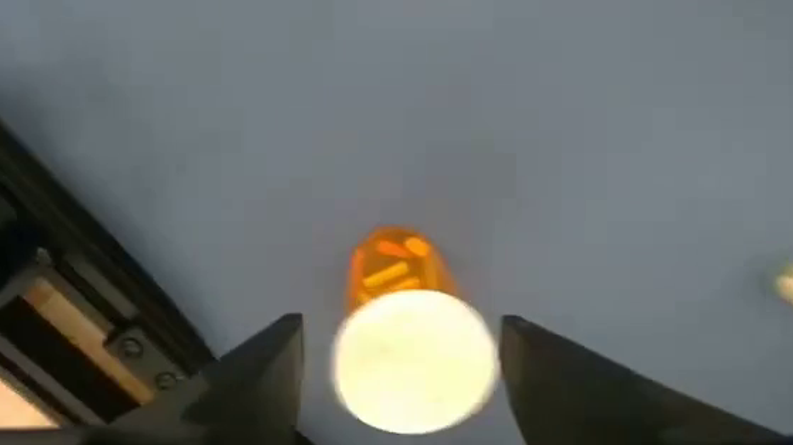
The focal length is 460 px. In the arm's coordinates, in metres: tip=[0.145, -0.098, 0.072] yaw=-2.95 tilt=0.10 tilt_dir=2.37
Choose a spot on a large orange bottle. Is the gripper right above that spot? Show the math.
Large orange bottle: at (403, 335)
Spot straight below the gripper: (397, 304)
Offset right in the picture ≈ 0.001 m
Offset up in the picture ≈ -0.008 m
Picture right, in the arm's axes = (cos(yaw), sin(yaw)) = (cos(-2.95), sin(-2.95)) = (-0.982, -0.190)
Picture up, in the arm's axes = (-sin(yaw), cos(yaw)) = (0.190, -0.982)
Move = offset right × picture right + offset up × picture up = 0.001 × (-0.982, -0.190) + (-0.008) × (0.190, -0.982) = (-0.003, 0.008) m
New position = tip + move = (0.145, -0.098) + (-0.003, 0.008) = (0.142, -0.090) m
Distance to move = √((-0.003)² + 0.008²) = 0.009 m
Lined up (within 0.02 m)? 0.009 < 0.02, so yes
